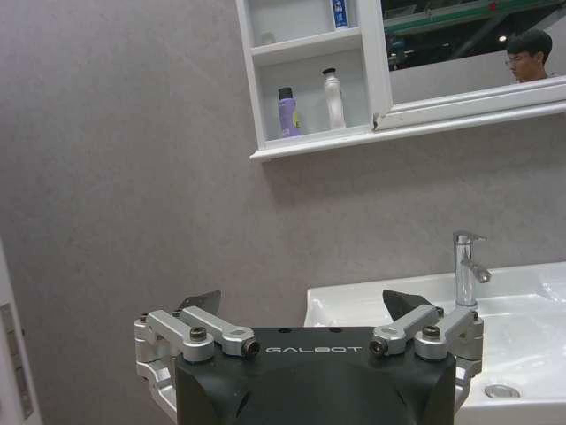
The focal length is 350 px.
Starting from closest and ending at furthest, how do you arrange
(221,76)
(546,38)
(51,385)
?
(546,38) → (221,76) → (51,385)

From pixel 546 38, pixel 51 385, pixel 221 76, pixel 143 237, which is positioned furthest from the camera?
pixel 51 385

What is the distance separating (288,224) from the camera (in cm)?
95.6

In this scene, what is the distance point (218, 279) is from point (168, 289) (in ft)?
0.531

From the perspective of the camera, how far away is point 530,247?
0.882 meters

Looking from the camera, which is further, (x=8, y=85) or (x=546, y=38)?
(x=8, y=85)

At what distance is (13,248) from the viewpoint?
1098mm

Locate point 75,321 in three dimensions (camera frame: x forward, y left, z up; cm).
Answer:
(109.8, 66.5, -33.1)

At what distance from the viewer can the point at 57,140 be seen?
1023 mm

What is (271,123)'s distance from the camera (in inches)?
36.35

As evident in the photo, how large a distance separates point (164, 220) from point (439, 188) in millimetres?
762

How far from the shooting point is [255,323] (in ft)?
3.290

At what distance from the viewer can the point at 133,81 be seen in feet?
3.174

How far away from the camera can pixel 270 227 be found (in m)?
0.965

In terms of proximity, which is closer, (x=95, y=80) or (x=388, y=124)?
(x=388, y=124)

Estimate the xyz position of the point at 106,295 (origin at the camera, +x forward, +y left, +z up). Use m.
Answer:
(1.068, 0.550, -0.240)

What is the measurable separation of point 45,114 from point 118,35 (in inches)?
12.66

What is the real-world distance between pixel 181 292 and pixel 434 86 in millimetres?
866

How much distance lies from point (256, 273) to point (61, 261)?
624 millimetres

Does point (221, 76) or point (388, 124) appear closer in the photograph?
point (388, 124)

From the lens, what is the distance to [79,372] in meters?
1.124

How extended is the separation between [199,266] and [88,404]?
631mm

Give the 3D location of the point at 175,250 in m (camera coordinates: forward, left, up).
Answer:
(1.015, 0.319, -0.095)
